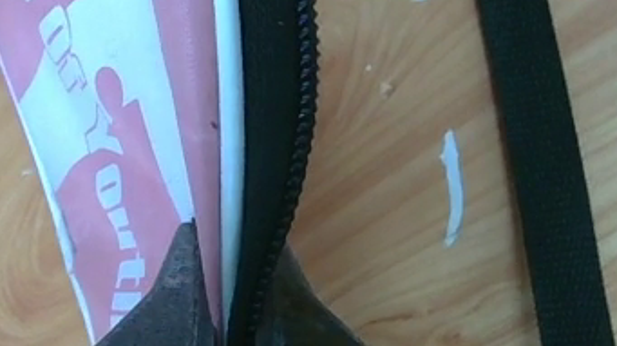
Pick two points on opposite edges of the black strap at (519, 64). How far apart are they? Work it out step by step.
Real size ≈ 1.9 cm
Endpoints: (490, 70), (559, 57)
Size in pixels = √((559 - 490)² + (70 - 57)²) = 70 px
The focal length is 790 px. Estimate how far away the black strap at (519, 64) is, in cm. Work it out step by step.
Distance = focal length · real size / size in pixels = 790 · 1.9 / 70 = 21.4 cm
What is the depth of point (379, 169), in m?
0.23
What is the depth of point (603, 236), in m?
0.22
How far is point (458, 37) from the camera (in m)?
0.23
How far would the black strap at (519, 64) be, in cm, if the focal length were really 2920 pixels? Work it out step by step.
Distance = focal length · real size / size in pixels = 2920 · 1.9 / 70 = 79.3 cm
